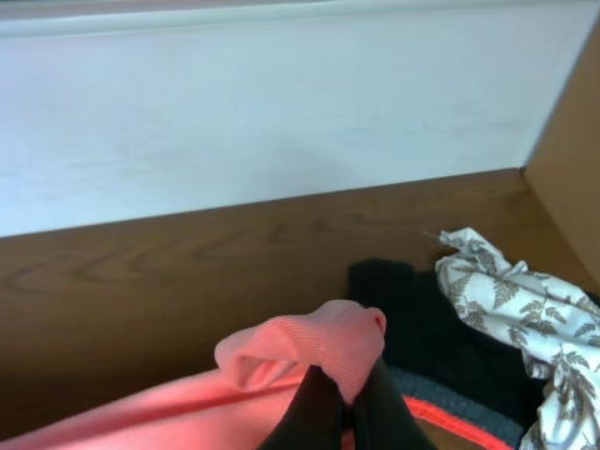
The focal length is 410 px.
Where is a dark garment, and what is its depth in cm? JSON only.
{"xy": [435, 348], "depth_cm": 61.2}
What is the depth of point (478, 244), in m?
0.686
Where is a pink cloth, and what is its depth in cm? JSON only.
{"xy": [339, 348], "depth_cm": 8.1}
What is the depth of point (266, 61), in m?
0.589
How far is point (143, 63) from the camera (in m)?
0.554
